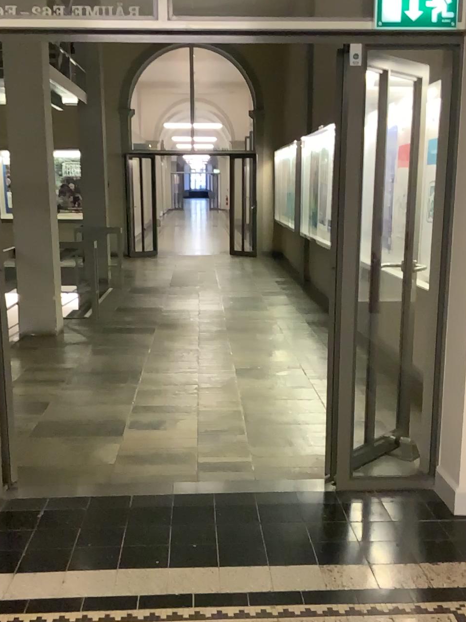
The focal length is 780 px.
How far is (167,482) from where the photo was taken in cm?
397

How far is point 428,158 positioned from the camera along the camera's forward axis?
4281 mm

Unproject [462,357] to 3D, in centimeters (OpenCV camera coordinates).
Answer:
(102, 21, 346)

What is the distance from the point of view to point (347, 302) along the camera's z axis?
12.9ft

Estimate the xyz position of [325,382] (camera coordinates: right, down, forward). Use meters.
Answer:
(0.50, 0.39, 4.16)

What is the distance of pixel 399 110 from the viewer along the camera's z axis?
431 centimetres

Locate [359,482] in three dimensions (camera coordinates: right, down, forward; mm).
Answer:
(636, 867, 3909)

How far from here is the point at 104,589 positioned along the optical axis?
282 centimetres

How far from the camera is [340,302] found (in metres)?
3.96

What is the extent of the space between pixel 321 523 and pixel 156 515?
2.49 feet

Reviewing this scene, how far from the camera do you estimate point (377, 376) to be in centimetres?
432

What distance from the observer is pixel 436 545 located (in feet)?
10.7

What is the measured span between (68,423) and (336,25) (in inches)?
109

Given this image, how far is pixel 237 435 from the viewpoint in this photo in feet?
15.3
